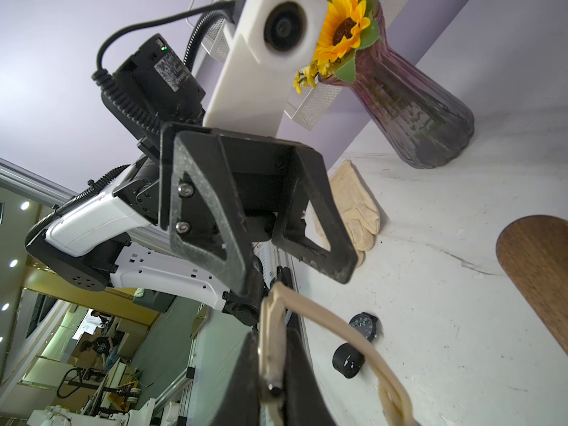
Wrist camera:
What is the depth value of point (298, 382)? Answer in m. Depth: 0.068 m.
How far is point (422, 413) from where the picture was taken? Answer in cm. That's 26.4 cm.
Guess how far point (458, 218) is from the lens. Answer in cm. Depth: 31.9 cm.
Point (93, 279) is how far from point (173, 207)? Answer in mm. Close to 341 mm.
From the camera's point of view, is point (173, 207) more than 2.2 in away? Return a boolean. true
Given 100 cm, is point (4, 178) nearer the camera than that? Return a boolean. true
